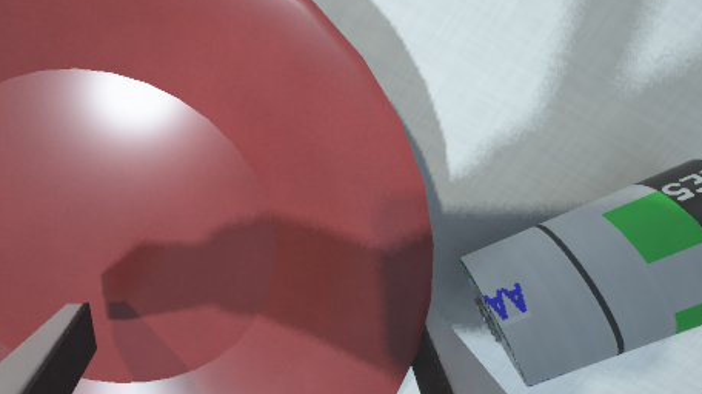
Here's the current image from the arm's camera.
What side-to-side motion aligns the claw with the plate at 103,171?
The side-to-side move that centers the gripper on the plate at 103,171 is 39 mm left.
Operator question: is the battery at 631,268 to the gripper's left in this view? Reply YES or NO.
NO
how far away is the battery at 631,268 from the camera in this shot
The distance between the lens and the battery at 631,268 is 92 mm.
Hand frame: the plate at 103,171's up/down offset from the tool axis?
In the wrist view, the vertical jog that puts the tool tip in line with the plate at 103,171 is 42 mm up.
how about the battery at 631,268, up or down from the gripper's centerline in the gripper cam?
For the jaws to point directly at the battery at 631,268, the camera frame direction is up.
Along the approach vector, what's the offset from the TCP to the plate at 103,171?
Counting only the direction the gripper points, the plate at 103,171 is ahead of the jaw tips by 10 mm.
